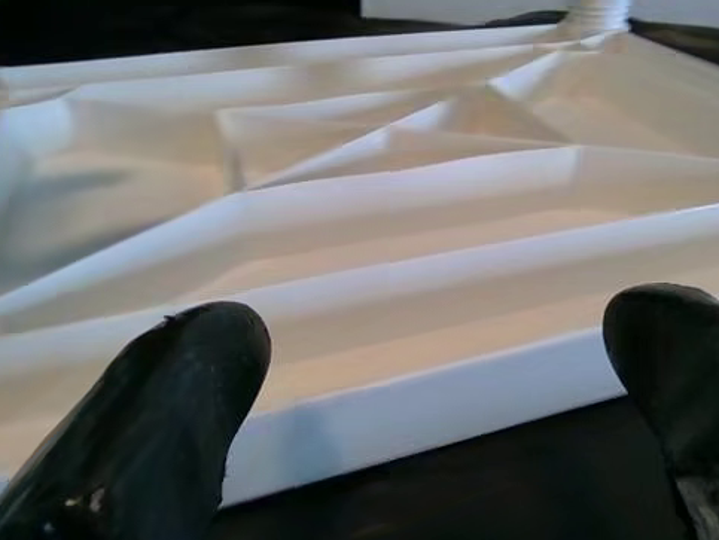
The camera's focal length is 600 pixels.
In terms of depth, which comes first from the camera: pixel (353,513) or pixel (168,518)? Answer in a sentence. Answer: Looking at pixel (353,513) and pixel (168,518), the camera sits closer to pixel (168,518).
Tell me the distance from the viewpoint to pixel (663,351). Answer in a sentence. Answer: In camera coordinates, pixel (663,351) has a depth of 8.4 cm.
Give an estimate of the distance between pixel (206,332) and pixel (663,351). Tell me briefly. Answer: Straight-line distance, pixel (206,332) to pixel (663,351): 6.5 cm.
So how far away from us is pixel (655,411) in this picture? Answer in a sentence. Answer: From the viewpoint of this photo, pixel (655,411) is 8.5 cm away.
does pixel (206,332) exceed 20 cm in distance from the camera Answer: no
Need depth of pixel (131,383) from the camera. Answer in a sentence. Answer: Pixel (131,383) appears at a camera distance of 7.2 cm.
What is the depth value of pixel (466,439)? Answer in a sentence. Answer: The picture puts pixel (466,439) at a depth of 16.8 cm.
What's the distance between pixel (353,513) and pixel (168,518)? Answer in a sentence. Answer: The estimated distance from pixel (168,518) to pixel (353,513) is 8.9 cm.
